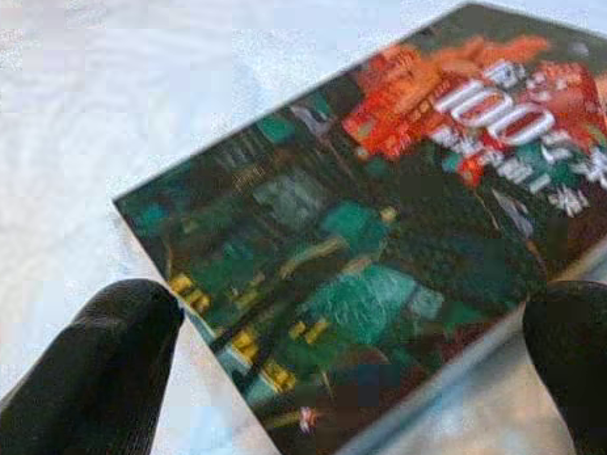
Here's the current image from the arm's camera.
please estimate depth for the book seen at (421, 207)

approx. 172 mm

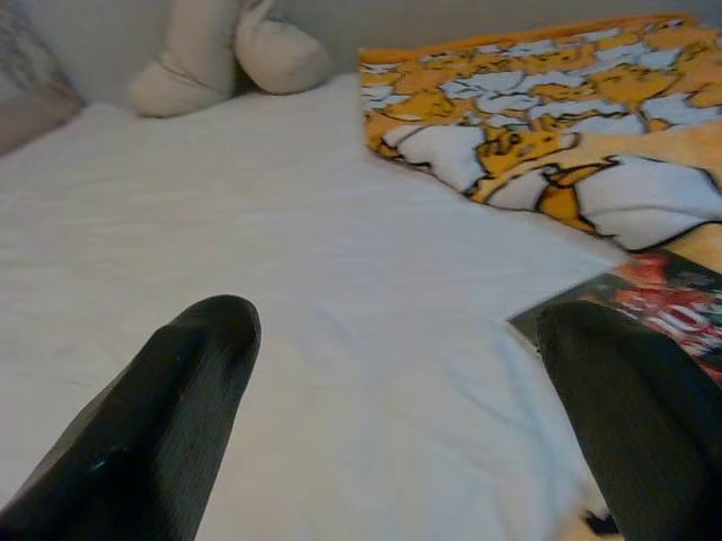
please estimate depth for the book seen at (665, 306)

approx. 310 mm

